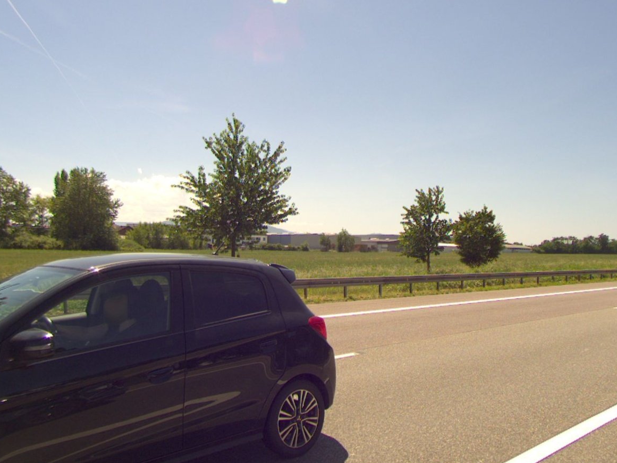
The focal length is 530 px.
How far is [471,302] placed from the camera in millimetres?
17052

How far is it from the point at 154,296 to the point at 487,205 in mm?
35605

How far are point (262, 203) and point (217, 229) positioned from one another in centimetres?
232

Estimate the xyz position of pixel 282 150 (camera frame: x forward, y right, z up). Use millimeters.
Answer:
(22667, -1129, 3318)

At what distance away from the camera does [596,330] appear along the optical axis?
1058cm

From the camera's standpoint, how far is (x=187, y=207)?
22.2 meters

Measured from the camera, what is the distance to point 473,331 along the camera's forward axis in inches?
411

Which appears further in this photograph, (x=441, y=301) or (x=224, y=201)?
(x=224, y=201)

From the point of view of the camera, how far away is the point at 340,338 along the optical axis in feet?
31.0

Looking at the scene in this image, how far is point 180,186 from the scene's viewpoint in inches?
876

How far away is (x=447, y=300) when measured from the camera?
702 inches

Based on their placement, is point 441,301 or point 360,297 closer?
point 441,301

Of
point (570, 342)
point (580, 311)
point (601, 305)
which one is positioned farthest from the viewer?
point (601, 305)

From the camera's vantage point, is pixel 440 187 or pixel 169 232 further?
pixel 440 187

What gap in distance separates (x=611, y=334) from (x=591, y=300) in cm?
880

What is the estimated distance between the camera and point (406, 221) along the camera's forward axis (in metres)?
33.3

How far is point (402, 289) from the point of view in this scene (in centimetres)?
2372

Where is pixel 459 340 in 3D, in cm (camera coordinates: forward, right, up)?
(934, 265, -185)

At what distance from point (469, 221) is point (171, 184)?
21.8 meters

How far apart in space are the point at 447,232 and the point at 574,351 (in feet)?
79.1

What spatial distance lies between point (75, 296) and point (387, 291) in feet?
60.9

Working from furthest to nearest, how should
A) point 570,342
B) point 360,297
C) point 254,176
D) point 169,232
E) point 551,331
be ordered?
point 254,176 → point 169,232 → point 360,297 → point 551,331 → point 570,342

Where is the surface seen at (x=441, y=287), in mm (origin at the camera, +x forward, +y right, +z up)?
(23426, 5815, -2384)
